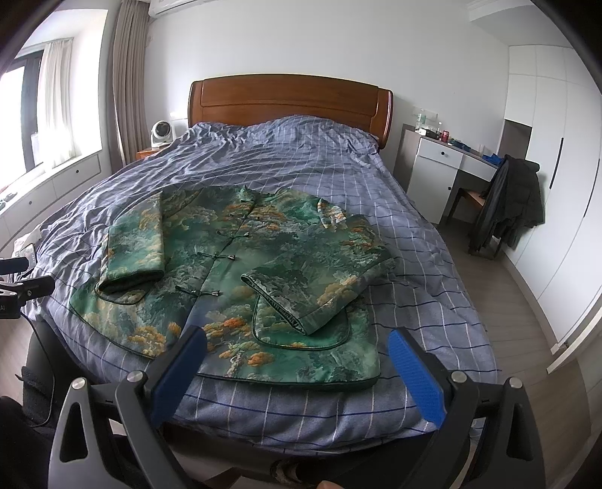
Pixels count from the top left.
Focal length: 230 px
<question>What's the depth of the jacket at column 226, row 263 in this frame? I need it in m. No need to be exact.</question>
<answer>About 0.42 meters.</answer>
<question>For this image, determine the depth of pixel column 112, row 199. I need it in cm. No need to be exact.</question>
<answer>About 69 centimeters.</answer>
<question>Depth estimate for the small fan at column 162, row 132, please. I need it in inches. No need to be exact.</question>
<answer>About 73 inches.</answer>
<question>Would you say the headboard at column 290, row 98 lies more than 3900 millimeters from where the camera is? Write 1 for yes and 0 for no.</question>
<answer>0</answer>
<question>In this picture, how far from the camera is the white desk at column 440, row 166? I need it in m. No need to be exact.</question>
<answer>About 1.49 meters.</answer>
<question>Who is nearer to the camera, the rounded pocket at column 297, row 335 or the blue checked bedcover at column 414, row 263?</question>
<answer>The rounded pocket.</answer>
